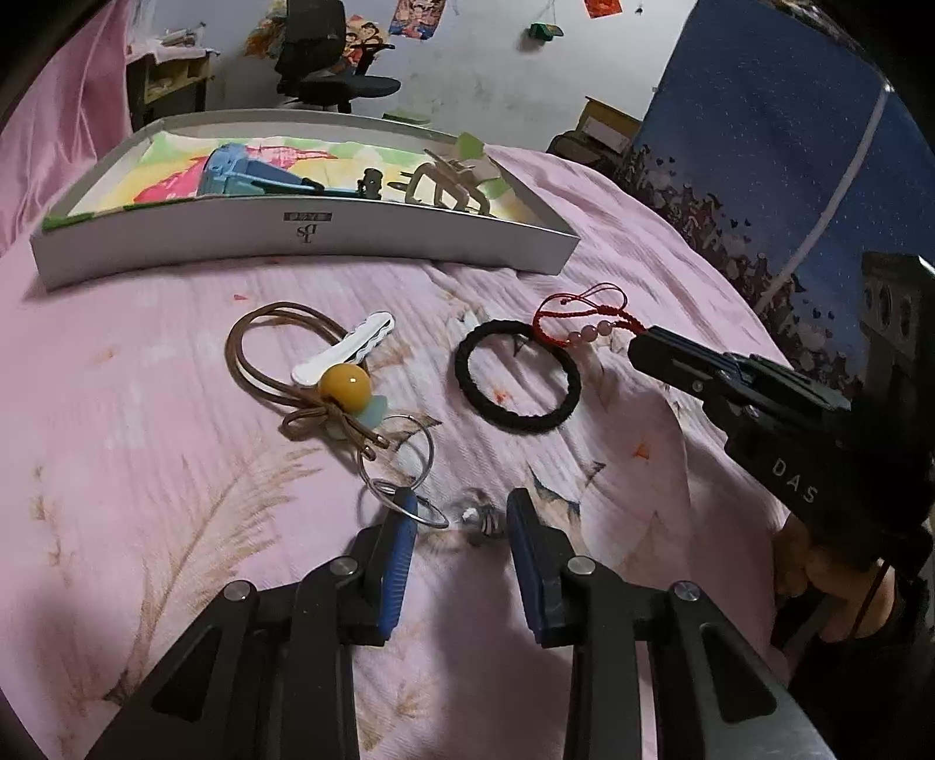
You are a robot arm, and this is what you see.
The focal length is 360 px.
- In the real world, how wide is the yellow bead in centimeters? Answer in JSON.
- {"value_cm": 1.7}
